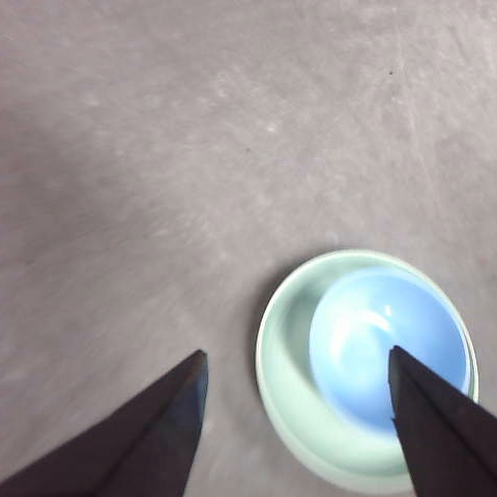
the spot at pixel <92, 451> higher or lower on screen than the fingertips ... lower
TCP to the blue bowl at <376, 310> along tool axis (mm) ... 282
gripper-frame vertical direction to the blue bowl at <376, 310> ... down
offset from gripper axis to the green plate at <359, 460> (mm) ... 48 right, 228 down
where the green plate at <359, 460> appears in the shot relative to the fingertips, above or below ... below
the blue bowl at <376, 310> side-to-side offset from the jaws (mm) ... 70 right
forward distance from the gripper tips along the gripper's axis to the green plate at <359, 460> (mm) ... 198
